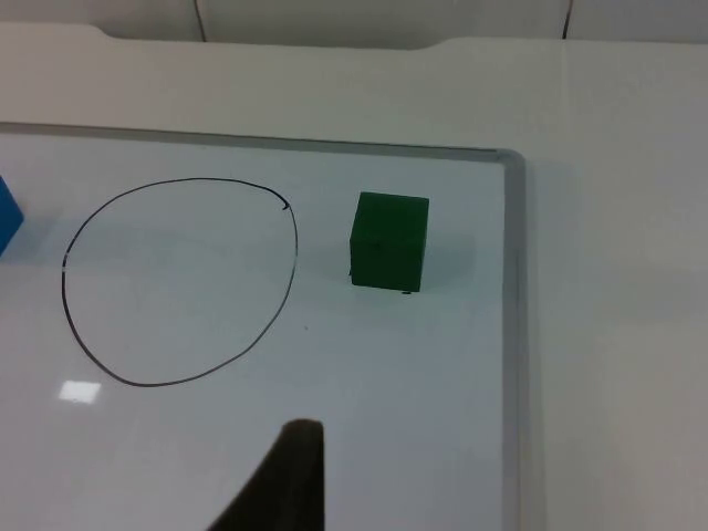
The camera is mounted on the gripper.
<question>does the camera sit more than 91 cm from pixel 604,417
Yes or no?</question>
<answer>no</answer>
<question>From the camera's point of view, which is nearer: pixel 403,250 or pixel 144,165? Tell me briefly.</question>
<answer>Pixel 403,250, it seems.</answer>
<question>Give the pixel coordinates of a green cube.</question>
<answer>389,242</answer>
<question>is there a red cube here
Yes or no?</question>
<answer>no</answer>
